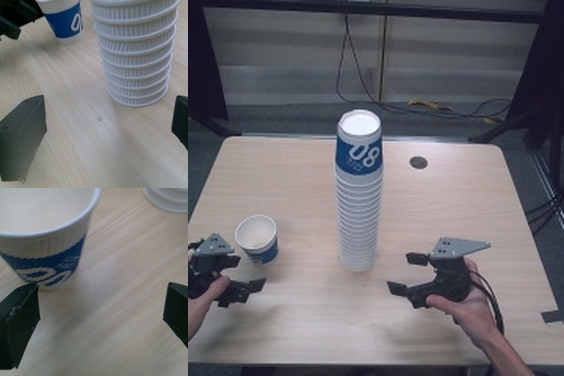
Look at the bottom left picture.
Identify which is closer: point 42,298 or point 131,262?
point 42,298

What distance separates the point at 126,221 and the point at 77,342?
15.3 centimetres

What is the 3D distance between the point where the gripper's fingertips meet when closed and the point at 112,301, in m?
0.054

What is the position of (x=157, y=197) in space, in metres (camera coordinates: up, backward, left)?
(0.107, -0.219, -0.080)

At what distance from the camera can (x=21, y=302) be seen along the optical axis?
7.8 centimetres

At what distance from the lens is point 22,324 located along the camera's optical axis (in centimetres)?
7.7

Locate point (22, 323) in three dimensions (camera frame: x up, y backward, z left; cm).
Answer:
(-1.9, -7.6, 3.3)

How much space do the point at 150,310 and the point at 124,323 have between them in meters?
0.030

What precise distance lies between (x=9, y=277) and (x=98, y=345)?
0.107 meters

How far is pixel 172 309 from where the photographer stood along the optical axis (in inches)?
3.14

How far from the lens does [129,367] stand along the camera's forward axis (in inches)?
5.59

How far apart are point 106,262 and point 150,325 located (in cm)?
7.6

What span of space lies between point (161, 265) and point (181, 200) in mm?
89

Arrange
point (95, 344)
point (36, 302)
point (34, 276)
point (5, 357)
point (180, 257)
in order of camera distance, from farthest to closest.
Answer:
point (180, 257) → point (95, 344) → point (34, 276) → point (36, 302) → point (5, 357)

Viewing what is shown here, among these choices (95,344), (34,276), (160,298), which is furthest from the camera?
(160,298)

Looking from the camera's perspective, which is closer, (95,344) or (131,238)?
(95,344)

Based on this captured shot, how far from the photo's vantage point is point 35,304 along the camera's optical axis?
0.090m

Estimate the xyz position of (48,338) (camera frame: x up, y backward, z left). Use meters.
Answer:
(-0.048, -0.144, 0.039)

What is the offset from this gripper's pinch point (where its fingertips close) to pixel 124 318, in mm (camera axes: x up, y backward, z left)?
(-26, -45, -24)

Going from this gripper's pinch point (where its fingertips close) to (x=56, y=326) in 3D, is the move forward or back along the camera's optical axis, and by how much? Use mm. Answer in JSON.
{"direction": "forward", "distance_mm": 35}

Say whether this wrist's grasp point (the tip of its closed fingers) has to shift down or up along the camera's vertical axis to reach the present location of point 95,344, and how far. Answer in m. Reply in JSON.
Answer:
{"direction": "down", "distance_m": 0.046}

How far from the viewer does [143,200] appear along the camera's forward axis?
0.231 meters

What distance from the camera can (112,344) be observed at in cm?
14.8

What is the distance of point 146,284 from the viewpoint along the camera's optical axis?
177 millimetres

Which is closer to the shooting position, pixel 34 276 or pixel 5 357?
pixel 5 357

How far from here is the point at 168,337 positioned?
157mm
